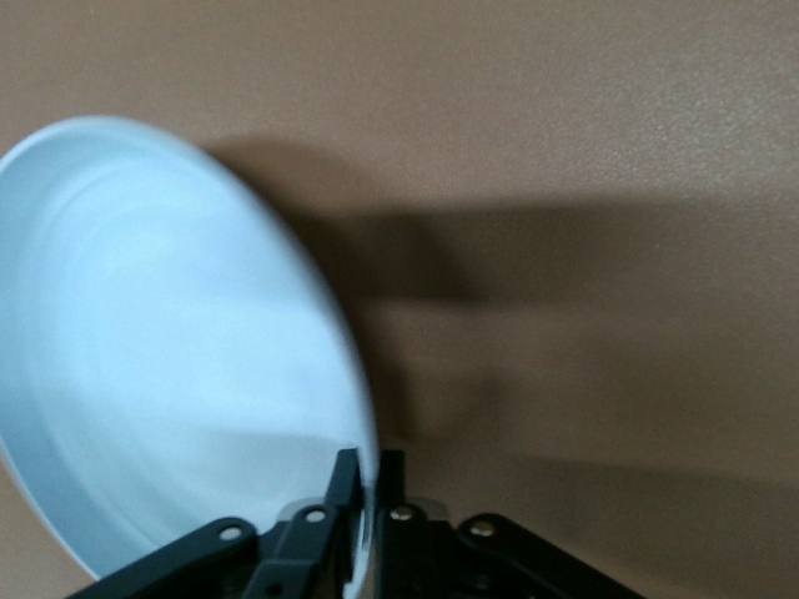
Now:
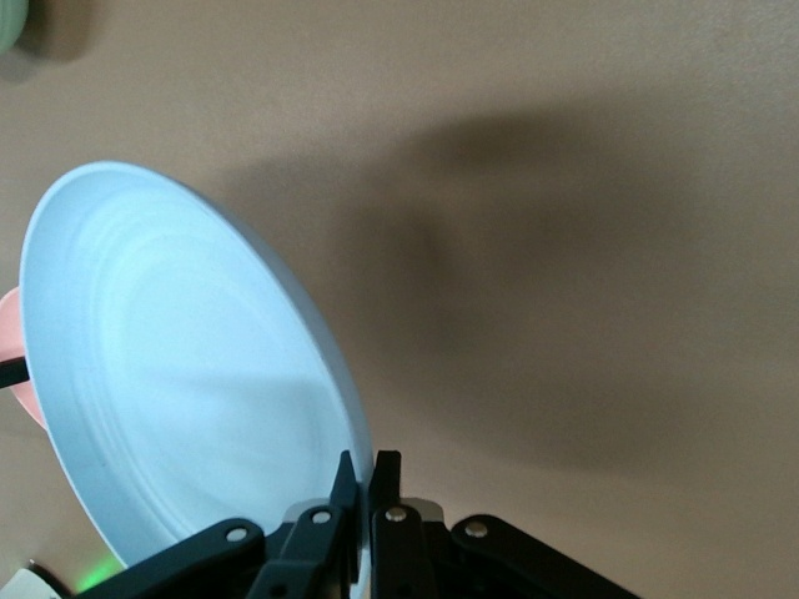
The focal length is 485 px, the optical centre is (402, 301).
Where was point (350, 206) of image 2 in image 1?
out of view
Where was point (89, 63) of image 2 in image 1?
out of view
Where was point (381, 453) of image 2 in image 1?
on the gripper
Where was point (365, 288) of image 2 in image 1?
out of view
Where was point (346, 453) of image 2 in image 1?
on the gripper
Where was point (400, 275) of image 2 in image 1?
out of view
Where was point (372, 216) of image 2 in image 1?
out of view
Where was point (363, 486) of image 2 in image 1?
on the gripper
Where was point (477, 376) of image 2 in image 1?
out of view
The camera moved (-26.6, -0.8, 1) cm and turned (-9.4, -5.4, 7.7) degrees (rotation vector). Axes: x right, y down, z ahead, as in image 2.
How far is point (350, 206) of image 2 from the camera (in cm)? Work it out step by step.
Match in image 1: out of view, so can't triangulate
Depth: about 27.8 cm
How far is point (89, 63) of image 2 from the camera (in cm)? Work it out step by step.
Match in image 1: out of view, so can't triangulate
Depth: about 31.8 cm
